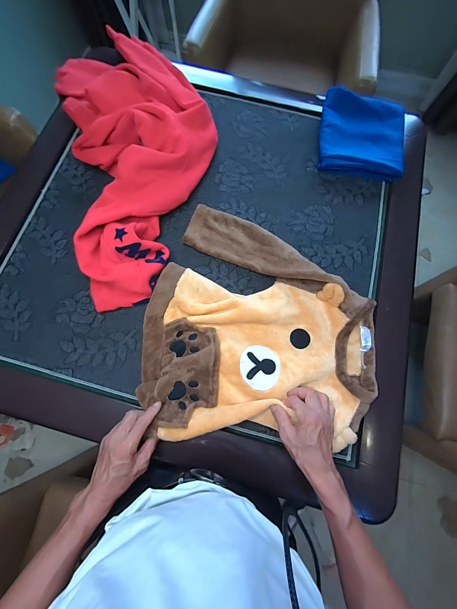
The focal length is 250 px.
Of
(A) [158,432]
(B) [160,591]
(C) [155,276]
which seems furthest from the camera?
(C) [155,276]

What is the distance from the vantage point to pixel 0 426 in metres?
1.056

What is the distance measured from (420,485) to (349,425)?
1092 millimetres

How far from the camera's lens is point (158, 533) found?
0.816ft

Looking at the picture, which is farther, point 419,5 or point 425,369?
point 419,5

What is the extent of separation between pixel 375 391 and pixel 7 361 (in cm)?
69.5

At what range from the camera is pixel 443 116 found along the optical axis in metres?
1.303

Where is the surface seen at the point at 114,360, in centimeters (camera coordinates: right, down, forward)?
(-22.2, 11.0, 49.7)

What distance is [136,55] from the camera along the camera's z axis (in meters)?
0.602

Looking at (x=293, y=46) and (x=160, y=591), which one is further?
(x=293, y=46)

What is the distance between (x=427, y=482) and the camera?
3.630ft

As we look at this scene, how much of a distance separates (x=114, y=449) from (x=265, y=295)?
0.363 m

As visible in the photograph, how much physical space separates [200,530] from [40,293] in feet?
1.705

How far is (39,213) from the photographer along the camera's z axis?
0.564 meters

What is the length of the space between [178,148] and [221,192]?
125 mm

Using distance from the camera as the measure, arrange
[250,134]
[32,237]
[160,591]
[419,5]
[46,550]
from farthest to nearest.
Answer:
1. [419,5]
2. [250,134]
3. [32,237]
4. [46,550]
5. [160,591]

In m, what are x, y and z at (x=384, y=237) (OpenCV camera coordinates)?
(0.346, -0.149, 0.565)

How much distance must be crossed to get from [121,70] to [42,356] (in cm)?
59.8

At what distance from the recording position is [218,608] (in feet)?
0.592

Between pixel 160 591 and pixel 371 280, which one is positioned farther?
pixel 371 280

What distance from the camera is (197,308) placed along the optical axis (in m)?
0.501

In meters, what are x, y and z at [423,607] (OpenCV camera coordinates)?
(0.727, 1.127, 0.949)

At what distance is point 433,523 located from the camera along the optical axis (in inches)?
41.47
